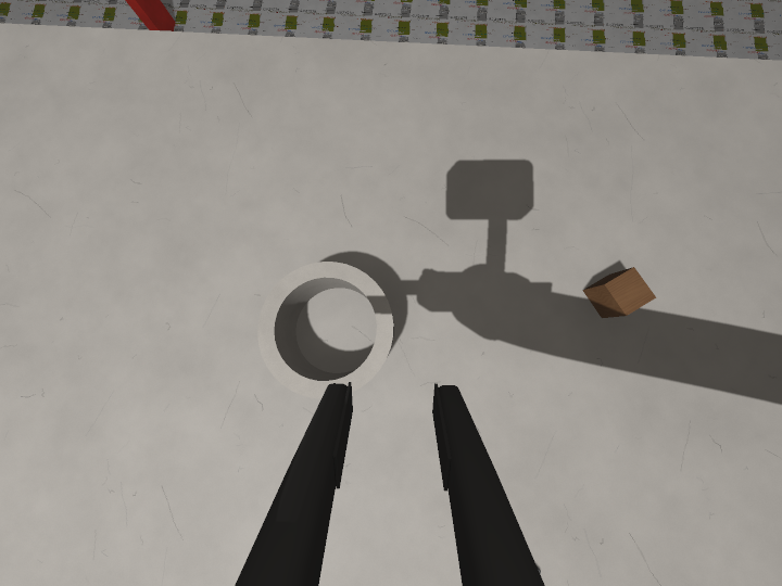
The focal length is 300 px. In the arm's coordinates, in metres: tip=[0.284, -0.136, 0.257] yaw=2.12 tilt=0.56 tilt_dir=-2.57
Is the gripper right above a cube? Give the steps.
Cube: at (619, 293)
Where the gripper would land: (395, 360)
Gap right in the picture ≈ 0.178 m
Gap up in the picture ≈ 0.057 m
Picture right, in the arm's axes = (cos(yaw), sin(yaw)) = (cos(2.12), sin(2.12)) = (-0.522, 0.853)
Picture up, in the arm's axes = (-sin(yaw), cos(yaw)) = (-0.853, -0.522)
Move = gap right · picture right + gap up · picture up = 0.178 · (-0.522, 0.853) + 0.057 · (-0.853, -0.522) = (-0.142, 0.122) m
Target = tip + move = (0.284, -0.136) + (-0.142, 0.122) = (0.142, -0.014) m
Distance to move = √((-0.142)² + 0.122²) = 0.187 m
Lined up (within 0.02 m)? 0.187 ≥ 0.02, so no
